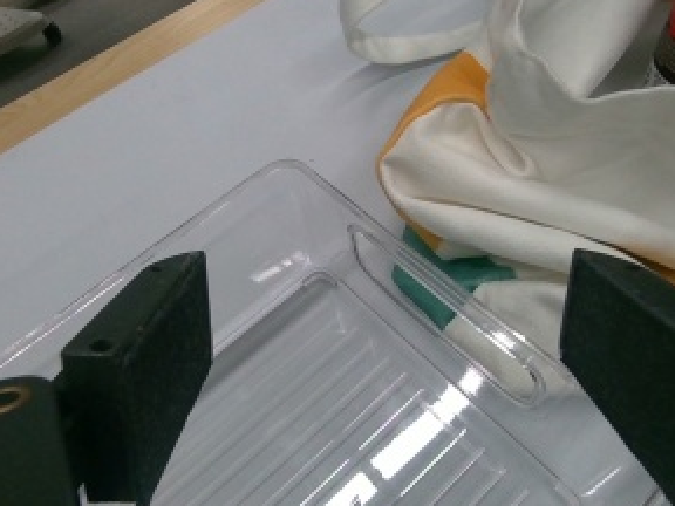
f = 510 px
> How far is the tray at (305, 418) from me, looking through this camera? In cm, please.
21.4 centimetres
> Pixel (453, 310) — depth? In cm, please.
21.1 centimetres
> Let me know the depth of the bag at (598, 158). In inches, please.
7.9 inches
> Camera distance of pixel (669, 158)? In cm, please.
18.7 centimetres
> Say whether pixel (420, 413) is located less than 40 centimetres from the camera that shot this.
Yes
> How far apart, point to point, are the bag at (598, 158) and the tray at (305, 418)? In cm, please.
15.9 centimetres
